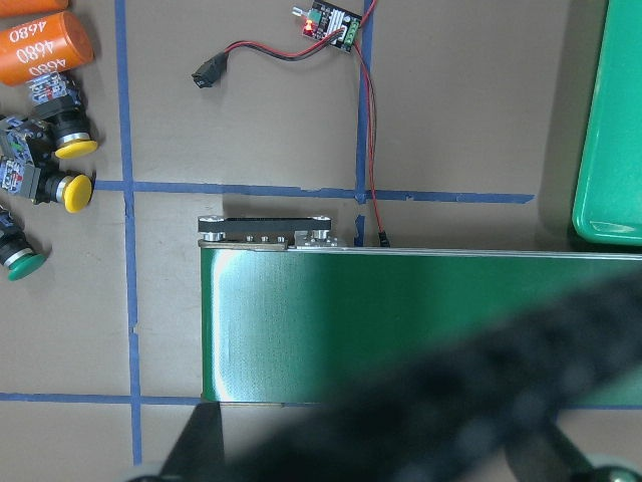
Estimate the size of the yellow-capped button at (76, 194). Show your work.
Physical size ≈ 3.6 cm
Edges: (65, 206), (90, 181)
Size in the image = √((90 - 65)² + (206 - 181)²) = 35 px
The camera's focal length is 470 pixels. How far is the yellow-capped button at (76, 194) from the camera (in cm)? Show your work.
Depth = focal length · physical size / size in the image = 470 · 3.6 / 35 = 48.3 cm
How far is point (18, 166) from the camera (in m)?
0.45
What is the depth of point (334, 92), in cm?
46.9
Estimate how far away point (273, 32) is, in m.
0.46
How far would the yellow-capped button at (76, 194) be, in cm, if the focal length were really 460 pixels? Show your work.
Depth = focal length · physical size / size in the image = 460 · 3.6 / 35 = 47.3 cm
